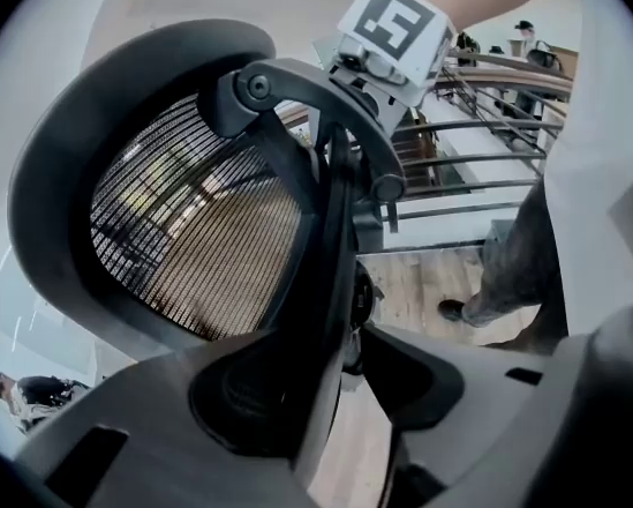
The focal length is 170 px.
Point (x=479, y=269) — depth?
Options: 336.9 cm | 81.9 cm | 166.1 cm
81.9 cm
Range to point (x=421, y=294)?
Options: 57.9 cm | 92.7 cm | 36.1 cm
92.7 cm
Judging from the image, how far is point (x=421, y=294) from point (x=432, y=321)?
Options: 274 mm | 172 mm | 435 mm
172 mm
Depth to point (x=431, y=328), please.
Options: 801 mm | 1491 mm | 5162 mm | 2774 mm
801 mm
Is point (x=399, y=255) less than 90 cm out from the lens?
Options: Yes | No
No
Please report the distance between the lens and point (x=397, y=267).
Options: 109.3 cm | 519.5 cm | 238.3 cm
109.3 cm
